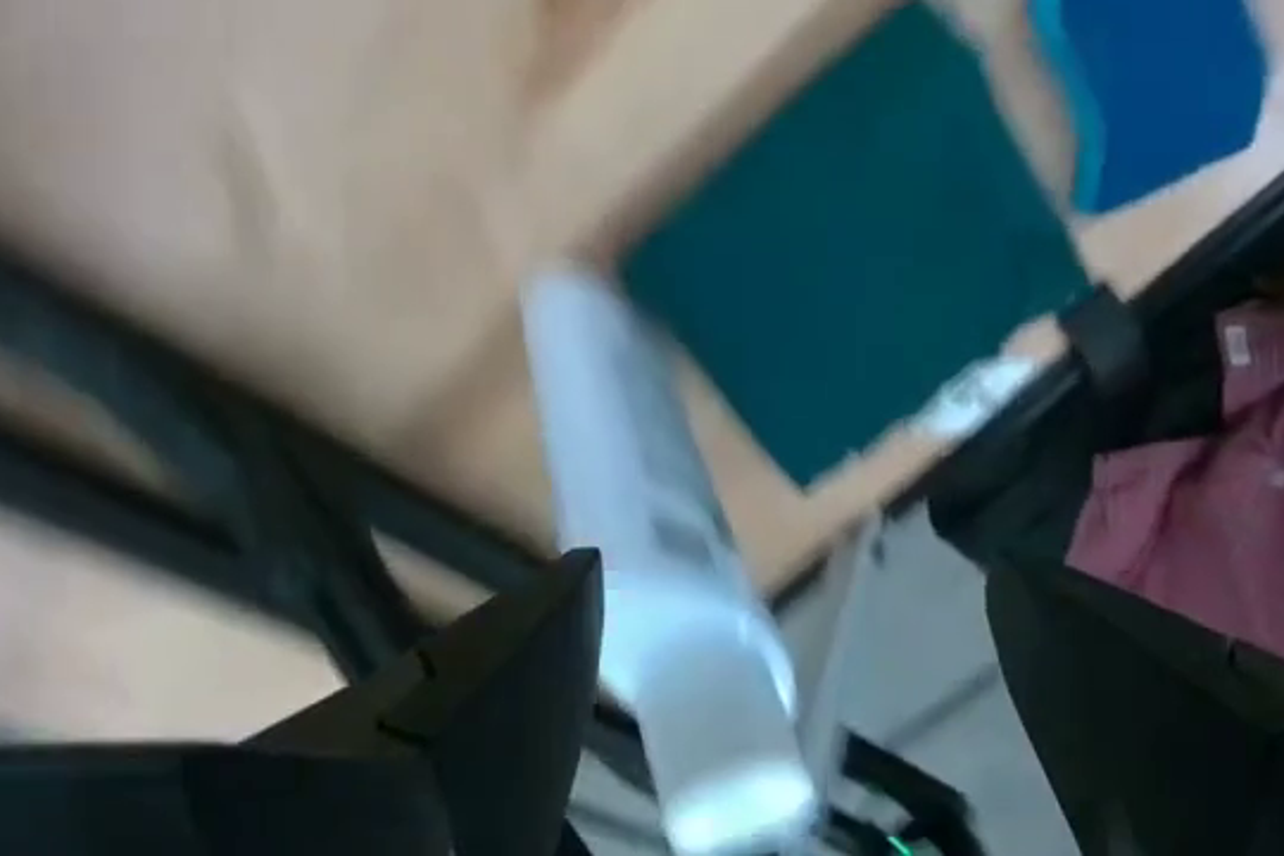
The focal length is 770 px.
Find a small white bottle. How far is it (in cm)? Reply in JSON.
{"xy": [695, 666], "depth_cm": 15.3}
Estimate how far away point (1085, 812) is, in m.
0.083
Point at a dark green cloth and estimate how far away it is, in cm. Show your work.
Position in the image: (842, 272)
Opposite edges: (719, 385), (1007, 133)
Size in pixels = √((1007 - 719)² + (385 - 133)²) = 383 px
Actual size ≈ 13.2 cm
Distance = focal length · actual size / size in pixels = 770 · 13.2 / 383 = 26.5 cm
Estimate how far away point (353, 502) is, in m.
0.272
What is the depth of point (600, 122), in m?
0.235
